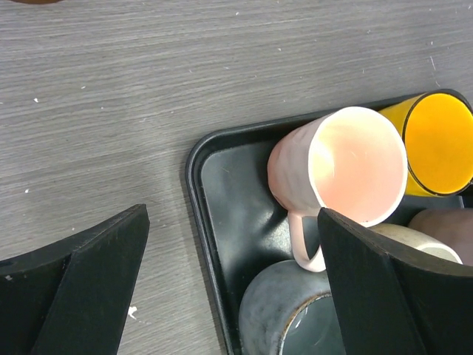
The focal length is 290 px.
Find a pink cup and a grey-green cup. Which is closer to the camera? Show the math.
Pink cup: pixel (342, 163), depth: about 27.8 cm
Grey-green cup: pixel (288, 316), depth: about 18.4 cm
Compare the depths: 18.4 < 27.8
Closer: grey-green cup
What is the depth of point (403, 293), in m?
0.074
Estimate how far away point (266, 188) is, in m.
0.281
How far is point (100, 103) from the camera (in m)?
0.243
